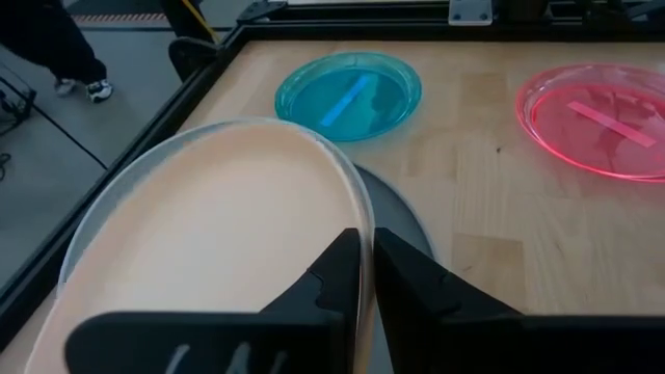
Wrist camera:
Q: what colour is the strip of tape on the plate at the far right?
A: The strip is pink.
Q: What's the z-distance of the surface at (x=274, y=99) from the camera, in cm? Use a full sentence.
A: Along the camera's viewing axis, the surface at (x=274, y=99) is 38.8 cm out.
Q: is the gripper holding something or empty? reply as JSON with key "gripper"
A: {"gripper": "holding something"}
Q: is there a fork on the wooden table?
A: No, there's no fork visible on the table.
